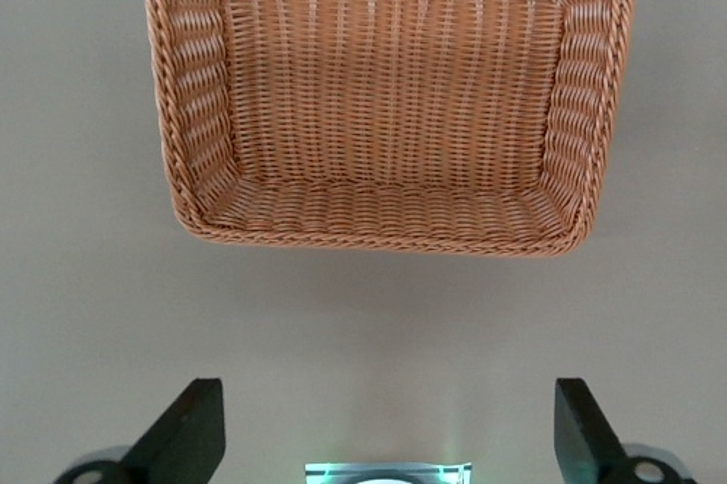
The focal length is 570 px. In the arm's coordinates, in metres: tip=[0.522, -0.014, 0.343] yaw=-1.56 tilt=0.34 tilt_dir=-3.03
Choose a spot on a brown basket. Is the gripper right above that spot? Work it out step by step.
Brown basket: at (371, 90)
Where the gripper would land: (397, 86)
Error right in the image ≈ -0.023 m
Error up in the image ≈ -0.003 m
Image right, in the arm's axes = (cos(yaw), sin(yaw)) = (cos(-1.56), sin(-1.56)) = (0.011, -1.000)
Image up, in the arm's axes = (-sin(yaw), cos(yaw)) = (1.000, 0.011)
Move = error right × image right + error up × image up = -0.023 × (0.011, -1.000) + (-0.003) × (1.000, 0.011) = (-0.003, 0.023) m
Goal = tip + move = (0.522, -0.014) + (-0.003, 0.023) = (0.519, 0.009) m
Length of the move = √((-0.003)² + 0.023²) = 0.023 m
Lined up (within 0.02 m)? 0.023 ≥ 0.02, so no
